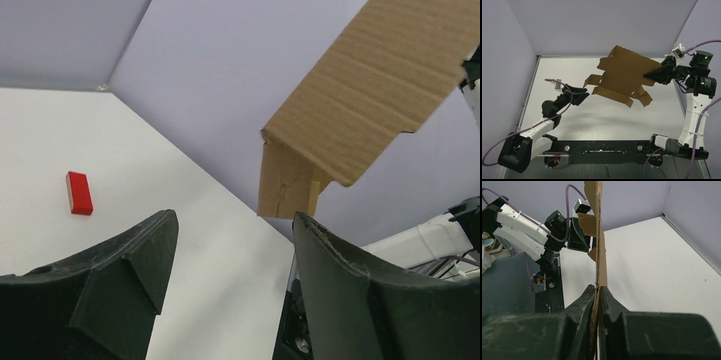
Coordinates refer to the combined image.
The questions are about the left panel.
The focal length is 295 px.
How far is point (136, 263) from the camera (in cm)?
9.2
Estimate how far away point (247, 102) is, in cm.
80.6
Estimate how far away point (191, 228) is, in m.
0.597
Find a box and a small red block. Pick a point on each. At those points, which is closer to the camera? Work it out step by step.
Box: pixel (359, 90), depth ≈ 11.3 cm
Small red block: pixel (79, 193), depth ≈ 46.1 cm
Compare the depths: 11.3 < 46.1
Answer: box
